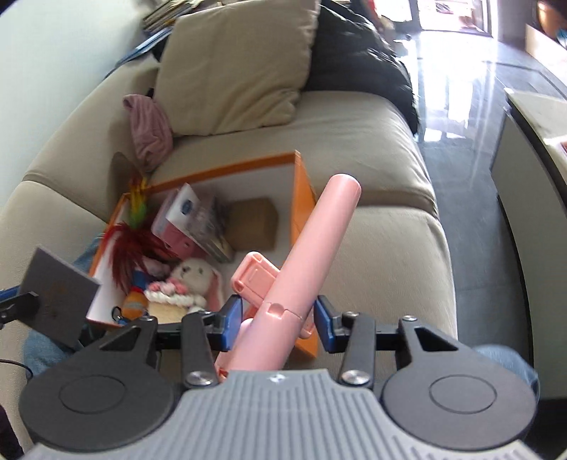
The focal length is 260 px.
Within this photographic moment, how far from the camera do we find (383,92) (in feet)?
1.650

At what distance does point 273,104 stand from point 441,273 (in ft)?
1.438

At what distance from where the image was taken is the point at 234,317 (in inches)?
4.45

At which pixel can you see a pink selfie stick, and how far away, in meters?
(312, 254), 0.140 meters

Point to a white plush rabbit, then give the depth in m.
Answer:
(193, 274), 0.325 m

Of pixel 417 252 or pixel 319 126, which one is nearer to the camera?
pixel 417 252

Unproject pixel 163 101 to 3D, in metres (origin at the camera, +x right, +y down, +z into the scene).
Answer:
(-0.303, -0.353, 0.552)

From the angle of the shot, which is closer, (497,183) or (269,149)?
(269,149)

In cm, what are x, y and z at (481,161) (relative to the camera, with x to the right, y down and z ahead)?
(75.3, -30.2, 76.1)

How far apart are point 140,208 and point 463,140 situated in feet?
3.686

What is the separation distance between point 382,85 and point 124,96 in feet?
2.278

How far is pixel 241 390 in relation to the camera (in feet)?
0.176

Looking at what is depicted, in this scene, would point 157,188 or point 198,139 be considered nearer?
point 157,188

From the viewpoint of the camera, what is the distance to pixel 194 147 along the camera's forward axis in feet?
1.849

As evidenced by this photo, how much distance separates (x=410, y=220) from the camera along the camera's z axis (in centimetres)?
35.3

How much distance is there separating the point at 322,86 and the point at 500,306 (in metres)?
0.719

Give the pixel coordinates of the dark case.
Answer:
(58, 294)

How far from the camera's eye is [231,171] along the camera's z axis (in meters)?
0.313

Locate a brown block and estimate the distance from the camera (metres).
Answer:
(251, 223), 0.341 metres

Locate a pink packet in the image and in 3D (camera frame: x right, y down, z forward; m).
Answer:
[177,219], at (-0.133, -0.027, 0.313)

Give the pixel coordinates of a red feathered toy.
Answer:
(133, 244)

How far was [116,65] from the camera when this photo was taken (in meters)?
0.692

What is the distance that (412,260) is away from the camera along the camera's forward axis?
32.0cm
